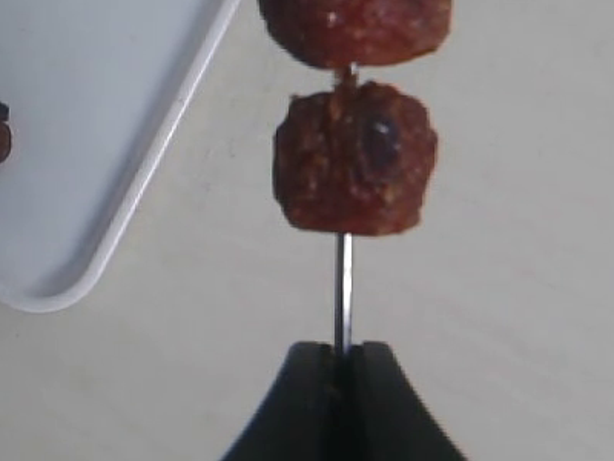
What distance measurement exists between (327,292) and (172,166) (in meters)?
0.09

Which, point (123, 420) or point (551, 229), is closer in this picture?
point (551, 229)

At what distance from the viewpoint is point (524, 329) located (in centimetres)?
31.5

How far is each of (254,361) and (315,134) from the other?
24.7 cm

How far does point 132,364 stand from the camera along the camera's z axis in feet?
1.15

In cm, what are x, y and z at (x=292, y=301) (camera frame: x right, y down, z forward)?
(-0.6, 3.1, 33.6)

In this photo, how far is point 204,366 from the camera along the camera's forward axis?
13.47 inches

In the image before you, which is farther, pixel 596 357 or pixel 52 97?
pixel 52 97

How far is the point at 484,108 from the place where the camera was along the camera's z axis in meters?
0.32

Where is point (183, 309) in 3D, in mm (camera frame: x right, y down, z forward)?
(-55, 35, 346)

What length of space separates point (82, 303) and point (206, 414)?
77 mm

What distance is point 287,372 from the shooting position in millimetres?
105

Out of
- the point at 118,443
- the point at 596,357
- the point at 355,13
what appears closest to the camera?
the point at 355,13

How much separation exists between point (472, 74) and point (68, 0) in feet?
0.64

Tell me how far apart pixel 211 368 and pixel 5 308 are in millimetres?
103

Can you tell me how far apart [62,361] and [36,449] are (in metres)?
0.04

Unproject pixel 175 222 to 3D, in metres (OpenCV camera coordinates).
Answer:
(-0.060, -0.004, 0.349)

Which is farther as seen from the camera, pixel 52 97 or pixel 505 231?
pixel 52 97

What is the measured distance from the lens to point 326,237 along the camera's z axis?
335 mm

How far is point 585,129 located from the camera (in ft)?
1.03

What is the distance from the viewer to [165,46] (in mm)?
355

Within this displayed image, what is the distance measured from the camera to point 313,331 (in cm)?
33.3

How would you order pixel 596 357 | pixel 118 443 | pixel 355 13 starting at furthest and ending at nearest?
pixel 118 443, pixel 596 357, pixel 355 13
